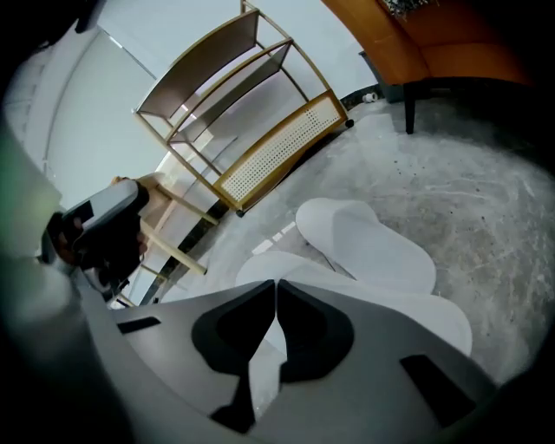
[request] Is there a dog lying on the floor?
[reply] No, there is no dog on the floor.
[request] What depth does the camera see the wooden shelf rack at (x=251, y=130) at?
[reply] 26.6in
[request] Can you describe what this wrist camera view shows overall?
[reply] The view is a tilted, wide-angle look at a room with a grey floor and pale walls. A pair of white slippers lies on the floor just beyond the gripper's dark fingertips. A shelf rack, an orange-brown seat and another gripper-like device can be seen further away.
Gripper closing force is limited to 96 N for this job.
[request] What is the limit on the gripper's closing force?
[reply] 96 N
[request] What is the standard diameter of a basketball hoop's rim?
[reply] 18 inches (about 46 cm)
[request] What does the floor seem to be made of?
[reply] Polished concrete
